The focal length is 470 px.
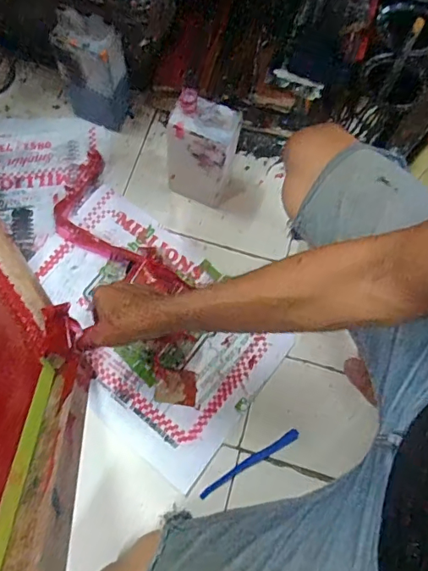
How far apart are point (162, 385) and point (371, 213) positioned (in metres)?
0.386

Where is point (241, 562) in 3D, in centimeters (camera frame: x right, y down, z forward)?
(2.7, 27.8, 49.6)

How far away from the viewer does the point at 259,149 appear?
846mm

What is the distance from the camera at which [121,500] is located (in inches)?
26.28

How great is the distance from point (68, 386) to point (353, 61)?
0.673 meters

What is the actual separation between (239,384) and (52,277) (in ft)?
1.128

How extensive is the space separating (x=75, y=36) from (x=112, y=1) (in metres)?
0.093

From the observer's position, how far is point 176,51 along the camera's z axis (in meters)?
0.746

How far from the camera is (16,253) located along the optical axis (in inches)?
24.18

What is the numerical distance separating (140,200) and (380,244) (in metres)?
0.481

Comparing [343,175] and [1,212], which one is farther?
[1,212]

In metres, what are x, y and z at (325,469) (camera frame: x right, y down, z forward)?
(0.158, 0.262, 0.706)

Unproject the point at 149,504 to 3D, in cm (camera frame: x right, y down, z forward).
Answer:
(-9.1, 30.2, 66.8)

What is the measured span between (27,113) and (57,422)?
0.574 metres

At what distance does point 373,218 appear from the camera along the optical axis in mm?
569

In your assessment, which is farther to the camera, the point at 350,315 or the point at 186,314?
the point at 186,314

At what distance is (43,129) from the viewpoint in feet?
2.692

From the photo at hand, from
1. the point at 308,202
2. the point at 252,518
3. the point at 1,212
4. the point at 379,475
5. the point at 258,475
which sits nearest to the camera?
the point at 379,475

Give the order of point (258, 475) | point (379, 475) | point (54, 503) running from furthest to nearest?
point (258, 475) > point (379, 475) > point (54, 503)

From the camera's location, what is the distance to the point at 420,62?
0.754 meters

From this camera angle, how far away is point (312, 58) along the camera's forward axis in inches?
29.86

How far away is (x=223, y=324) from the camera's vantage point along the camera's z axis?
49.9 centimetres

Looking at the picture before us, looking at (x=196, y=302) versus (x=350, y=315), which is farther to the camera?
(x=196, y=302)
